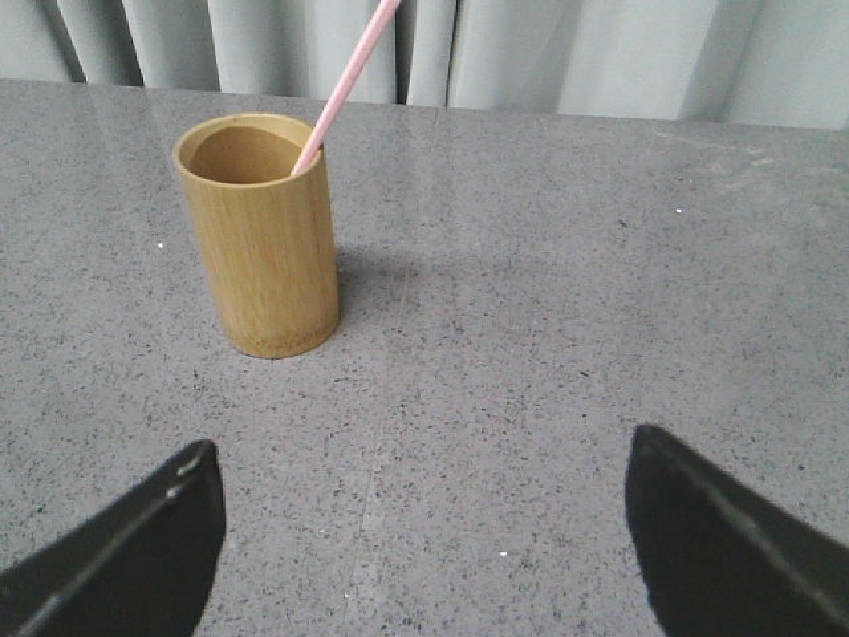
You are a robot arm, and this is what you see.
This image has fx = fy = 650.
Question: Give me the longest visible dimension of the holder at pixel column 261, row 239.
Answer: 5.8 inches

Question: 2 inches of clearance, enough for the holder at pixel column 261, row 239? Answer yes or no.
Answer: no

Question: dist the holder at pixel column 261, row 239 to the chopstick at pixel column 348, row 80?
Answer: 3.7 inches

